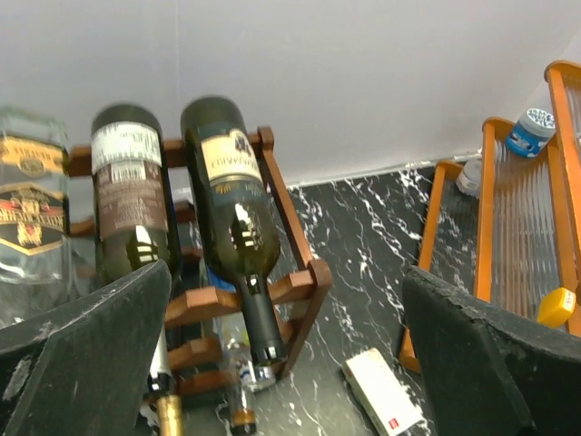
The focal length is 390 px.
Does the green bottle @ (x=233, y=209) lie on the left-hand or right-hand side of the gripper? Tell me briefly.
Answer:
Left, I think.
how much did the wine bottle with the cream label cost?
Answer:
can't tell from the photo
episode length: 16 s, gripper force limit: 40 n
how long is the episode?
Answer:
the episode is 16 s long.
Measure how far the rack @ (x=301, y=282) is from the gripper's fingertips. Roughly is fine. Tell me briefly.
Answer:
Approximately 220 mm.
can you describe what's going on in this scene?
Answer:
several bottles are lying in a wooden rack on a dark marbled surface with white veins, against a plain pale wall. to the right there's an orange-brown wooden shelf unit with a few small items on it, and a small pale box sits on the surface nearby. two dark gripper fingers reach in from the bottom corners.
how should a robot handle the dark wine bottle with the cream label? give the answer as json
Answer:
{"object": "dark wine bottle with cream label", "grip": "firm but gentle, around the body", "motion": "lift slowly clear of the rack", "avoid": ["knocking nearby bottles", "squeezing too hard", "dropping it"]}
